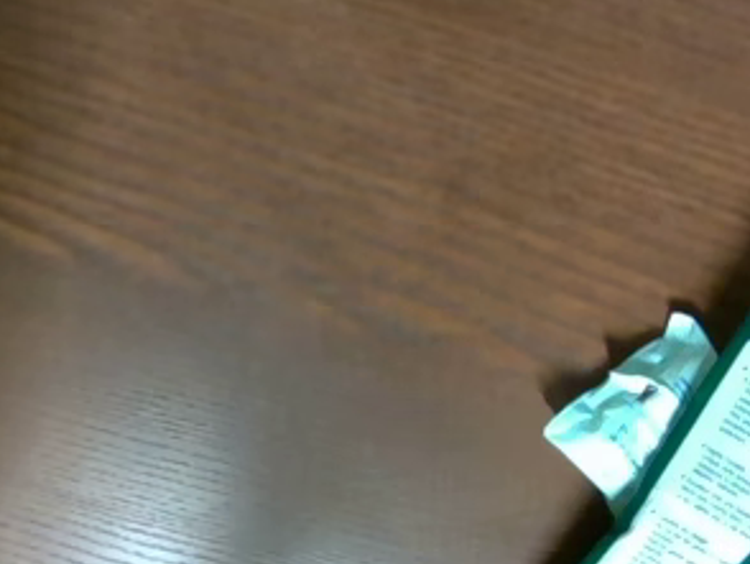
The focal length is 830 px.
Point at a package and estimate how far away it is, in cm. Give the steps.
Position in the image: (608, 430)
Opposite edges: (582, 469), (713, 352)
Apparent span = sqrt((713 - 582)^2 + (469 - 352)^2) = 176 px
Real span ≈ 7.6 cm
Distance = focal length * real span / apparent span = 830 * 7.6 / 176 = 35.8 cm
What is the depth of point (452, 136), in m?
0.363
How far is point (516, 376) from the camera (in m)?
0.378
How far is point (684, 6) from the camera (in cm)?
35.6
